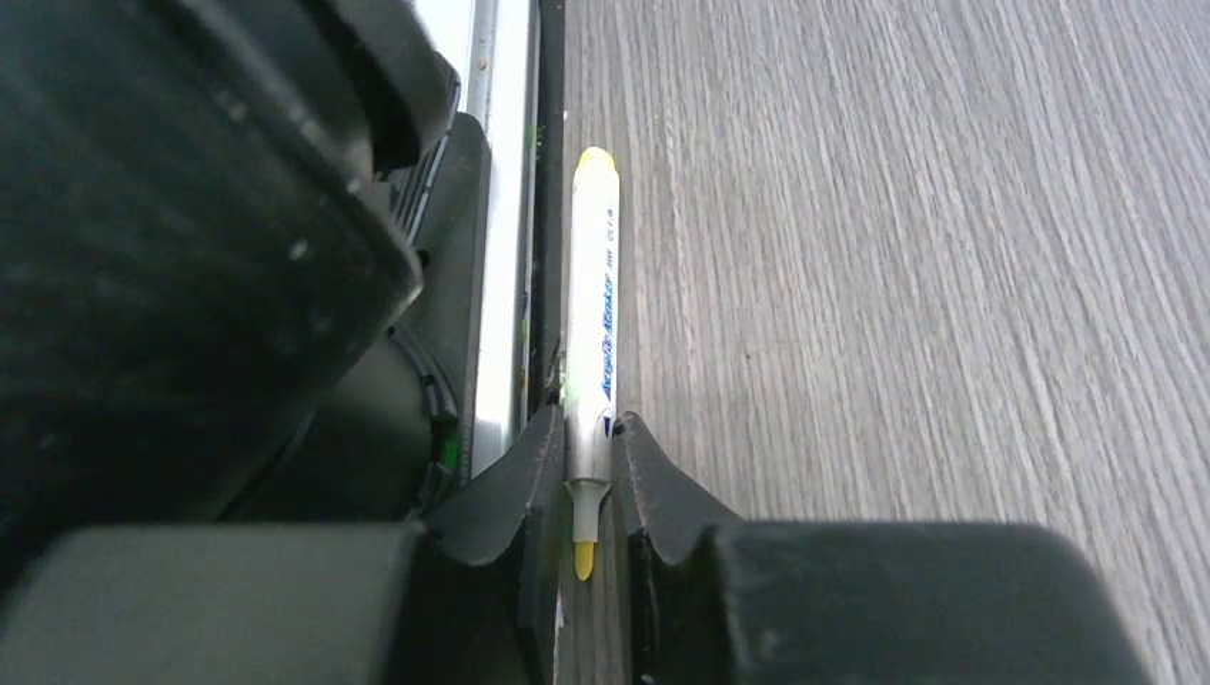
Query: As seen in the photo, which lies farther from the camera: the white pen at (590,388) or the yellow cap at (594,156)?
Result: It's the yellow cap.
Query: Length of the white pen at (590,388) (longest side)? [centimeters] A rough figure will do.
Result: Around 11 cm long.
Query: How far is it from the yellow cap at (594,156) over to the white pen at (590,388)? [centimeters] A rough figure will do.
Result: The distance is about 7 cm.
